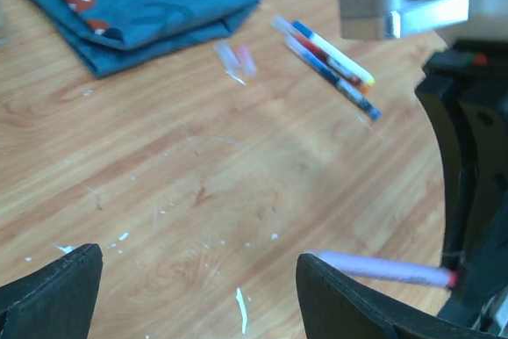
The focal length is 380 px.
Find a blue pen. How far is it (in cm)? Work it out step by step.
Pixel: (352, 92)
Edge pixels: (286, 36), (378, 117)
Apparent span = sqrt((378 - 286)^2 + (117 - 36)^2) = 123 px
Physical span: about 14.4 cm
Depth = focal length * physical span / apparent span = 380 * 14.4 / 123 = 44.5 cm
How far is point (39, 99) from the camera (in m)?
0.342
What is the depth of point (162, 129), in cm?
35.3
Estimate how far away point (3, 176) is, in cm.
30.0
